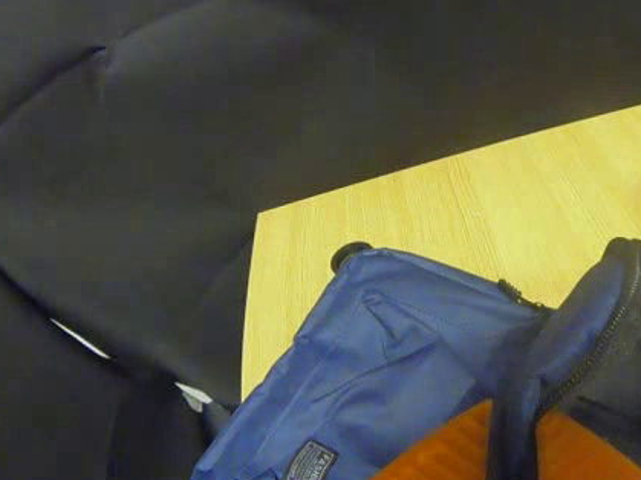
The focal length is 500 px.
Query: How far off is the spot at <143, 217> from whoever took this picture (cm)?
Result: 64.1
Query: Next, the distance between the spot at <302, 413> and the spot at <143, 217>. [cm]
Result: 40.5
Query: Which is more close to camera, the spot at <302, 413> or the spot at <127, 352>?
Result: spot at <302, 413>
